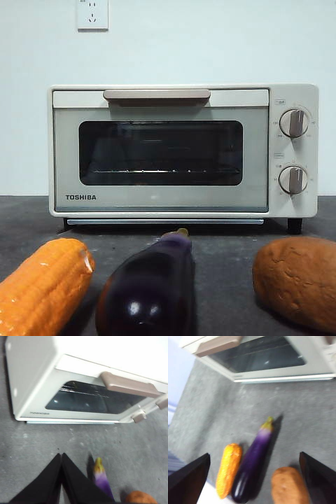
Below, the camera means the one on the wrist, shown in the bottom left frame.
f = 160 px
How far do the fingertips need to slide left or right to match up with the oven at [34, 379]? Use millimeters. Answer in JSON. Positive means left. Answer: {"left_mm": 41}
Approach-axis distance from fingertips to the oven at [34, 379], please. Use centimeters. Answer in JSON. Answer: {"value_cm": 13.8}
